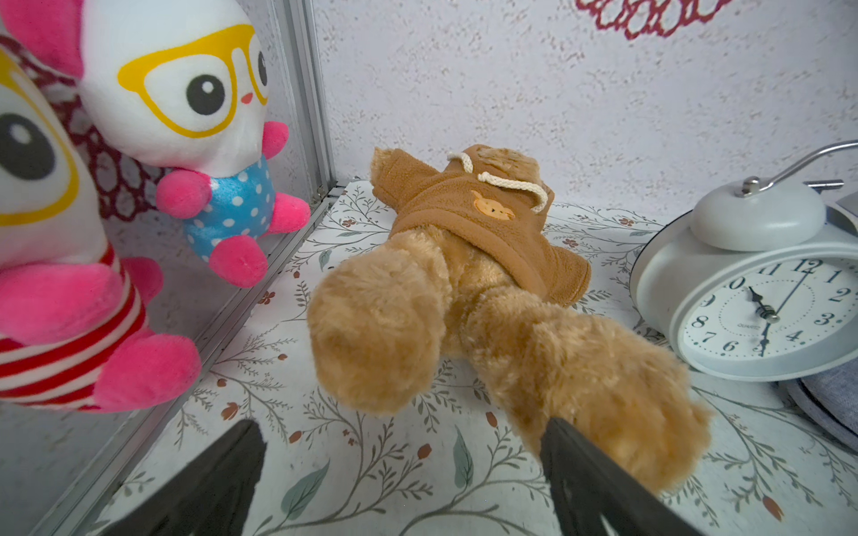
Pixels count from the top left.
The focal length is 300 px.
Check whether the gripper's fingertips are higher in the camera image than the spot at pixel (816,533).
yes
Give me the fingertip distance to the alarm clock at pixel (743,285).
approximately 206 mm
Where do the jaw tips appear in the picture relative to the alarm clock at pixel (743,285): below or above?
below
